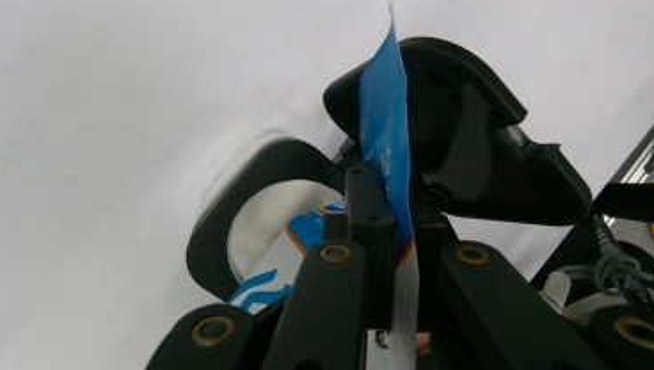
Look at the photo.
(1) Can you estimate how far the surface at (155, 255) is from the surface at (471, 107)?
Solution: 20.2 cm
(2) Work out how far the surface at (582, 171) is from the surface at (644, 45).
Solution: 10.5 cm
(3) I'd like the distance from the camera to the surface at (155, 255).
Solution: 23.1 cm
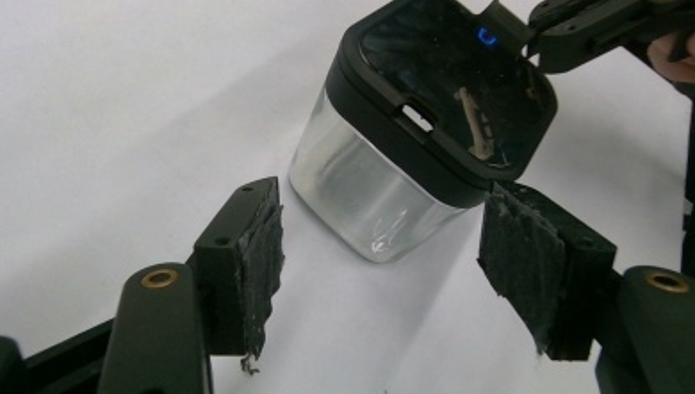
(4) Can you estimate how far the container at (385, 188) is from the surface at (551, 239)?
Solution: 7.4 cm
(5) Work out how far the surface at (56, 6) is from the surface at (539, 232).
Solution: 24.2 cm
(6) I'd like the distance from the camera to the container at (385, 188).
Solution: 14.3 cm
